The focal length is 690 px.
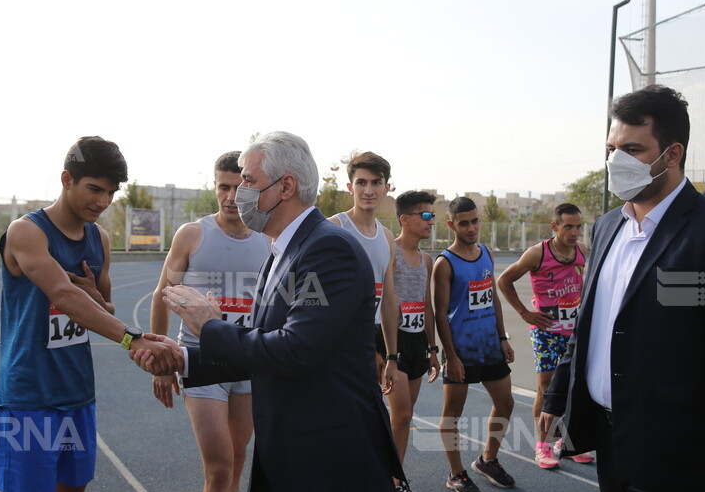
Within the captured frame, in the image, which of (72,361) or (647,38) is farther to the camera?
(647,38)

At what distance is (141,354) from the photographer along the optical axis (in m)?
3.24

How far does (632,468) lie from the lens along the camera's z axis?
263 centimetres

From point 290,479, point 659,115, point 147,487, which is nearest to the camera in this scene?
point 290,479

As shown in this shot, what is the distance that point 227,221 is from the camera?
4.49 meters

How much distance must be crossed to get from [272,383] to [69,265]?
152cm

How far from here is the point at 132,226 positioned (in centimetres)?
3928

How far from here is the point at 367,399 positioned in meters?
2.55

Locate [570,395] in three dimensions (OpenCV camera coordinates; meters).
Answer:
(0.97, 0.67, 3.10)

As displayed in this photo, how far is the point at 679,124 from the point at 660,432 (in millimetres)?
1286

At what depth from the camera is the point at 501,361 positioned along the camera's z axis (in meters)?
5.77

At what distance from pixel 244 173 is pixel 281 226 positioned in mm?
284

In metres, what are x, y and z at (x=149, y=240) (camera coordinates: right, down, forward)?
(-12.08, -0.33, 40.37)

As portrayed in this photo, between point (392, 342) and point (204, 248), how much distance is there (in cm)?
168

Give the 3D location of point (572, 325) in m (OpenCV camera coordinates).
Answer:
(2.02, 0.74, 6.40)

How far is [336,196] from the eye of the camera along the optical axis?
35.4 m

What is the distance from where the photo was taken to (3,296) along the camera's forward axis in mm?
3336

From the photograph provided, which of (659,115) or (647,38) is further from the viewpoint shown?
(647,38)

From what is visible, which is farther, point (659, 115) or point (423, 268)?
point (423, 268)

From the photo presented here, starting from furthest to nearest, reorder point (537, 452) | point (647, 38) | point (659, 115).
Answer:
1. point (647, 38)
2. point (537, 452)
3. point (659, 115)

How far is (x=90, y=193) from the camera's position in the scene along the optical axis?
3384mm

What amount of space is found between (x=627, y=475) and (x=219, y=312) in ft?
5.66

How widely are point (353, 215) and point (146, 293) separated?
55.7 feet
